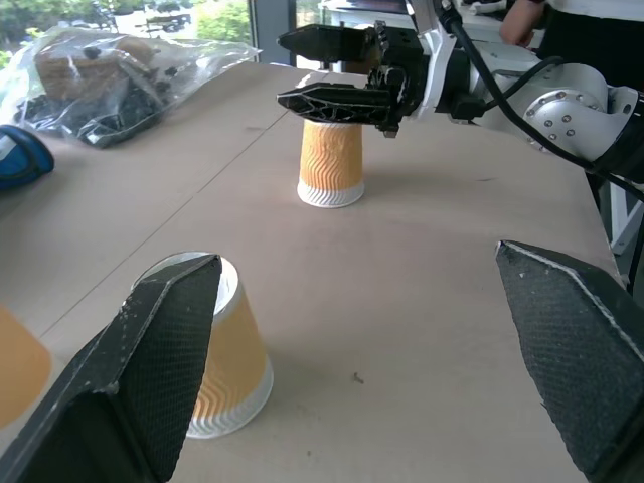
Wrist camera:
- Need depth of the surface at (126, 348) from the camera. A rough figure will do.
- 6 cm
- Give the range difference of the surface at (149, 197) relative to the surface at (633, 306). A rough figure will do.
- 34 cm
- camera to the surface at (55, 355) distance pls
A rough figure will do.
- 26 cm
